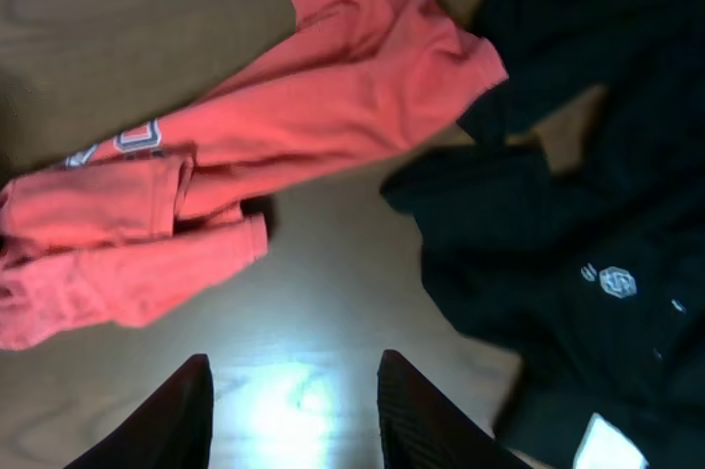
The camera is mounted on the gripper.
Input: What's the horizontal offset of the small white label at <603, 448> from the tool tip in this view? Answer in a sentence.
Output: The lateral shift required before the jaws line up with the small white label at <603, 448> is 28 centimeters right.
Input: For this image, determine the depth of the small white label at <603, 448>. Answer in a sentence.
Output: The range from the camera to the small white label at <603, 448> is 39 centimeters.
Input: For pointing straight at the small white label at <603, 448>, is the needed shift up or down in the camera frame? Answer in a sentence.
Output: In the gripper's camera frame, the direction toward the small white label at <603, 448> is down.
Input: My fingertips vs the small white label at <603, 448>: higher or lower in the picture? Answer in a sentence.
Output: In the picture, the fingertips appear higher than the small white label at <603, 448>.
